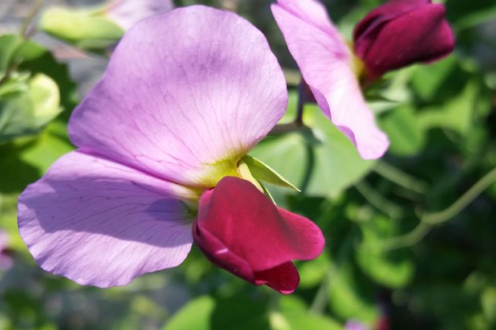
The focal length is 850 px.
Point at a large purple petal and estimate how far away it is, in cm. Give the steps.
Pixel: (183, 96)
Opposite edges: (74, 141), (275, 58)
Apparent span = √((275 - 74)² + (141 - 58)²) = 217 px
Actual span ≈ 2.2 cm
Depth = focal length × actual span / apparent span = 850 × 2.2 / 217 = 8.6 cm
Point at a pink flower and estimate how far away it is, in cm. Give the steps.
Pixel: (167, 157)
Opposite edges: (80, 282), (254, 28)
Apparent span = √((254 - 80)² + (282 - 28)²) = 308 px
Actual span ≈ 3.2 cm
Depth = focal length × actual span / apparent span = 850 × 3.2 / 308 = 8.8 cm
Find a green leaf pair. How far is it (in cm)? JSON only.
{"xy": [249, 327], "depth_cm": 14.1}
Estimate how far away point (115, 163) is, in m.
0.088
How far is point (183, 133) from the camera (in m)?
0.089
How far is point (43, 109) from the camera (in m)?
0.104
